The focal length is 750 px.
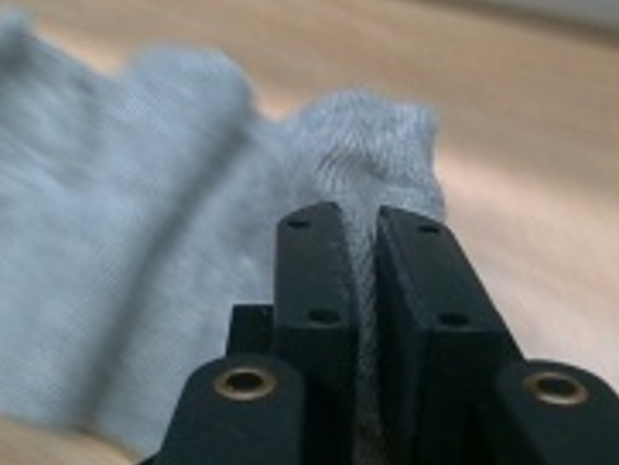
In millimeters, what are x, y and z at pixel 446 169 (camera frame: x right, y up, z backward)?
(29, 14, -160)

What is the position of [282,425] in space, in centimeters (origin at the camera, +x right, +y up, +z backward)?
(-0.2, -1.7, -6.4)

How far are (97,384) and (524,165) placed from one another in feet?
0.318

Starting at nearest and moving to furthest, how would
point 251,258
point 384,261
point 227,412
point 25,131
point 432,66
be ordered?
point 227,412 < point 384,261 < point 251,258 < point 25,131 < point 432,66

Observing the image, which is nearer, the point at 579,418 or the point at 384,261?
the point at 579,418

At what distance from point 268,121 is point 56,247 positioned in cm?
5.3

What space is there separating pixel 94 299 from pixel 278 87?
76 mm

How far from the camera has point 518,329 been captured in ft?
0.453

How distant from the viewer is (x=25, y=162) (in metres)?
0.148

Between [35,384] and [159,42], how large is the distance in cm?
10.3

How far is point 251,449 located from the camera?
0.200ft

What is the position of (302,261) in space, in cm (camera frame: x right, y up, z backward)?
(-0.1, -0.3, -8.9)

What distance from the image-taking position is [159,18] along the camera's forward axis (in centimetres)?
20.0

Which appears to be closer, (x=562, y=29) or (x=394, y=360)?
(x=394, y=360)

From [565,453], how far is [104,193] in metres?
0.106

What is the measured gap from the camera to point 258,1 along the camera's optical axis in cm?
19.9

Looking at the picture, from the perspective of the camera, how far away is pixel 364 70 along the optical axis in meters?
0.180

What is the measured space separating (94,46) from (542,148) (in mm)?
118

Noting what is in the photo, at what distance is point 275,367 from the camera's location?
72mm

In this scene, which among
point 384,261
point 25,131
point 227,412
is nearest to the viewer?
point 227,412

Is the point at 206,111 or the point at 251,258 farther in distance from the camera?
the point at 206,111

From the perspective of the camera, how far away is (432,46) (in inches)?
7.15

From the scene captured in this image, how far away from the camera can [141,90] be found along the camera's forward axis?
164mm
